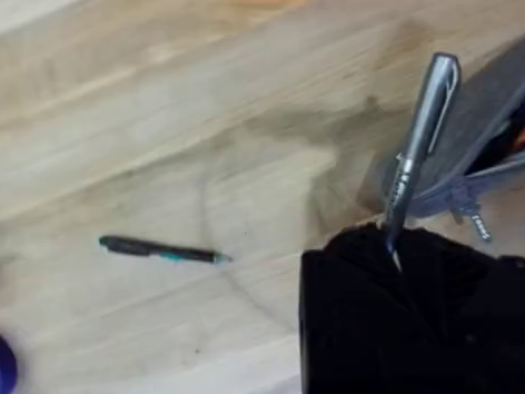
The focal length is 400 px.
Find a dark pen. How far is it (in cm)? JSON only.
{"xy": [124, 245], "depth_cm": 44.2}
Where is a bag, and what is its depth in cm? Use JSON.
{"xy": [457, 176], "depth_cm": 32.7}
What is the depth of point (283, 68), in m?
0.422
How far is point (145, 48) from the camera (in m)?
0.429
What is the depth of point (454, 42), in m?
0.409
